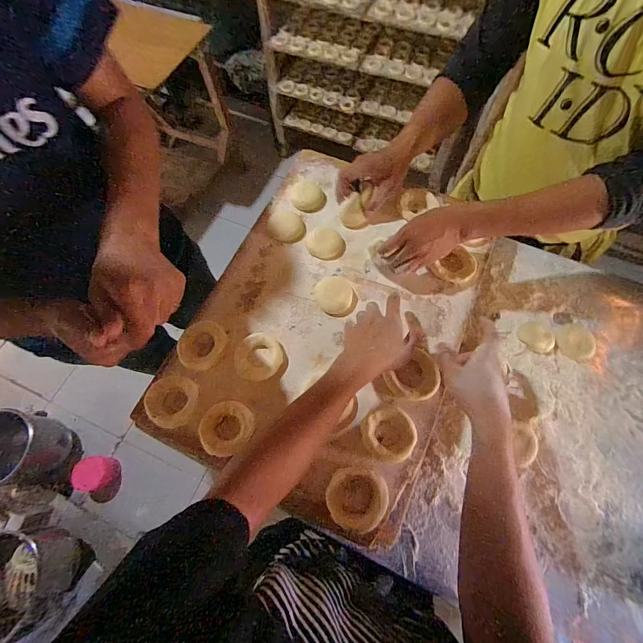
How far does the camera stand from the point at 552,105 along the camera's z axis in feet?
1.667

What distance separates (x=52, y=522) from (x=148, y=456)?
1.164 ft

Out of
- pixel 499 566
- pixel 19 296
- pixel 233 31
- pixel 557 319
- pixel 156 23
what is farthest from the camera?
pixel 233 31

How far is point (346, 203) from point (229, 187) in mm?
1501

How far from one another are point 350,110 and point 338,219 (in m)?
1.187

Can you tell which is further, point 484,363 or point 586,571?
point 586,571

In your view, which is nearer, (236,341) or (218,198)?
(236,341)

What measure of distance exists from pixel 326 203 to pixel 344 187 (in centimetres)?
6.2

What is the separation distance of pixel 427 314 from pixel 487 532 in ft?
1.021

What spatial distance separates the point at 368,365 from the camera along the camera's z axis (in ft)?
1.364

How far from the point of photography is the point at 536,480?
506mm

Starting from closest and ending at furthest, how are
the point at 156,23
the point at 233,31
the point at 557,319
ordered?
1. the point at 557,319
2. the point at 156,23
3. the point at 233,31

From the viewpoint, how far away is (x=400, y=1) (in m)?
1.172

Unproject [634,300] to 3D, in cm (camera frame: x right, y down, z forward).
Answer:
(59.1, -4.0, 61.5)

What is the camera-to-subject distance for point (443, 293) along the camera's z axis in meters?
0.562

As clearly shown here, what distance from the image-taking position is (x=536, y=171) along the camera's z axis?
0.591 m

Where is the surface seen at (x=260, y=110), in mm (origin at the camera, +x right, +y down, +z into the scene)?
(-335, -1157, 1790)

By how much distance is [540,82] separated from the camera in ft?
1.665

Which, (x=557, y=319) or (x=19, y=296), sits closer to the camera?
(x=19, y=296)

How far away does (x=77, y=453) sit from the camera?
1.390 m

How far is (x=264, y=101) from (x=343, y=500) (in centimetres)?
196.7

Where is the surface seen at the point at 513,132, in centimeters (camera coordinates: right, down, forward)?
(34.6, -34.2, 58.9)

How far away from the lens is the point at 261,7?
133.5 centimetres
